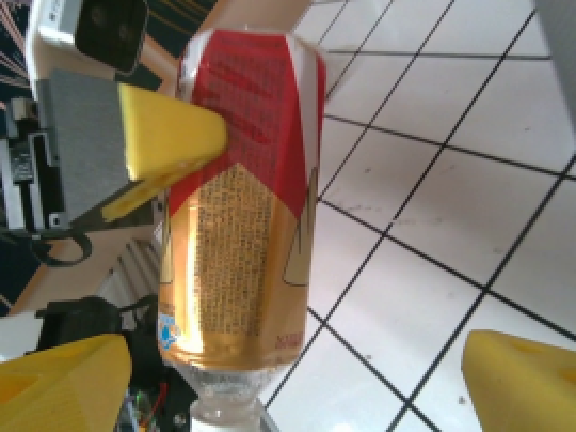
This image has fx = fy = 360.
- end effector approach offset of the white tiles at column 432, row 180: 23.8 centimeters.
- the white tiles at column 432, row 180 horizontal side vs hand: Right.
